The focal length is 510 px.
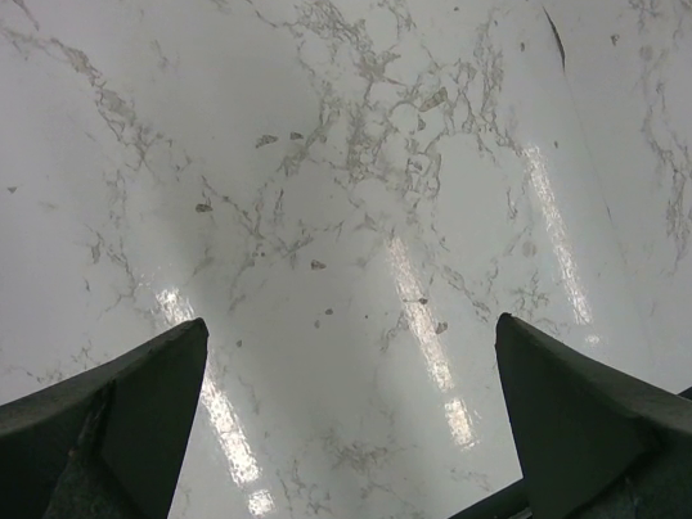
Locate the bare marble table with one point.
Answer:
(323, 148)

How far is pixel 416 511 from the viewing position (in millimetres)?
373

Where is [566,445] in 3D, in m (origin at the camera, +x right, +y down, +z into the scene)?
(0.044, 0.037, 0.099)

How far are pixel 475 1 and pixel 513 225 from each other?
0.559ft

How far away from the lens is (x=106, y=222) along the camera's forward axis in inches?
12.72

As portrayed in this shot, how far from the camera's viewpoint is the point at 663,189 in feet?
1.363

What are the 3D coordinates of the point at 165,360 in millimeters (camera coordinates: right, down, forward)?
(-42, 24, 118)

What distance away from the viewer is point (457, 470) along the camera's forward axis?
1.245ft

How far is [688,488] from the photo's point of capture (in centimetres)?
6.3

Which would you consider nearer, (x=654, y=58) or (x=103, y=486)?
(x=103, y=486)

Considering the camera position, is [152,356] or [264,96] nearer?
[152,356]

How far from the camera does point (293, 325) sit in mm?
350

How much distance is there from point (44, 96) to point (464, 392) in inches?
13.74

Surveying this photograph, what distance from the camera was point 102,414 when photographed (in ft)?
0.292

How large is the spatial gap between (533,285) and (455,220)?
8.3 cm

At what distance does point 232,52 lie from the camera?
338 millimetres

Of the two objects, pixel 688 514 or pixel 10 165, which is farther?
pixel 10 165

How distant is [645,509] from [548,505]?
40mm
